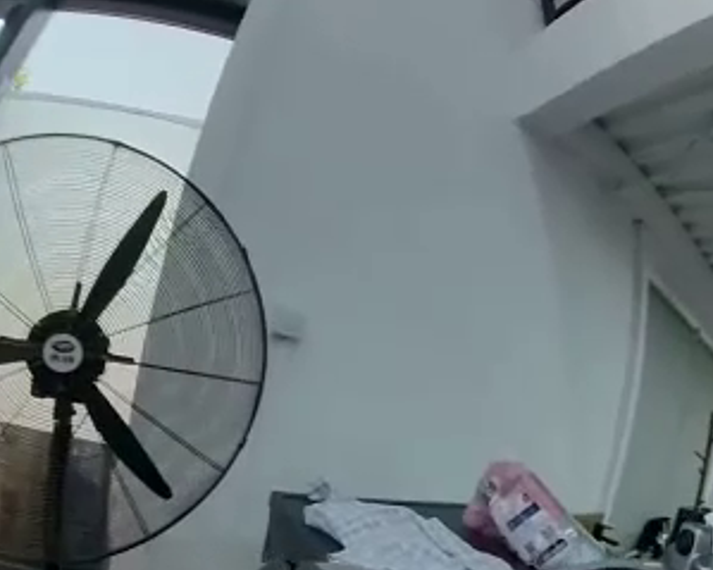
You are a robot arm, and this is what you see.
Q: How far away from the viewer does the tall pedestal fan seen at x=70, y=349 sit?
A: 0.427m
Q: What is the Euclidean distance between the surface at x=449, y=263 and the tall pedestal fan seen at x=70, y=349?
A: 1.103m
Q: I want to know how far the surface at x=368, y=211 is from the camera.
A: 1.132m
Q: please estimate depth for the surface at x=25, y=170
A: 0.464m
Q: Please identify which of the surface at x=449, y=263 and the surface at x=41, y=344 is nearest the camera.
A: the surface at x=41, y=344
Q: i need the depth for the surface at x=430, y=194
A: 1.254m
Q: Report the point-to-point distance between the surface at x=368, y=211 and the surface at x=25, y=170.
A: 0.877m
